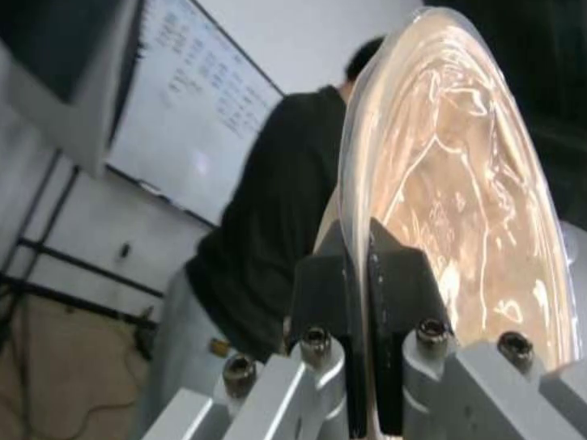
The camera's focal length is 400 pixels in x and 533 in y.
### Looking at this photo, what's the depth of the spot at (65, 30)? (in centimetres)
44.0 cm

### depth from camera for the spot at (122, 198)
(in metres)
2.633 m

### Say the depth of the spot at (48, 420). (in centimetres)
183.4 cm

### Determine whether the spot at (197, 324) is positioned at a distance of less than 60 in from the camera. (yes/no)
yes

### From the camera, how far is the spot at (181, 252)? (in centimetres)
292.5 cm

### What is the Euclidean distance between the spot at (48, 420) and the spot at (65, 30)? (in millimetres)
1836 mm

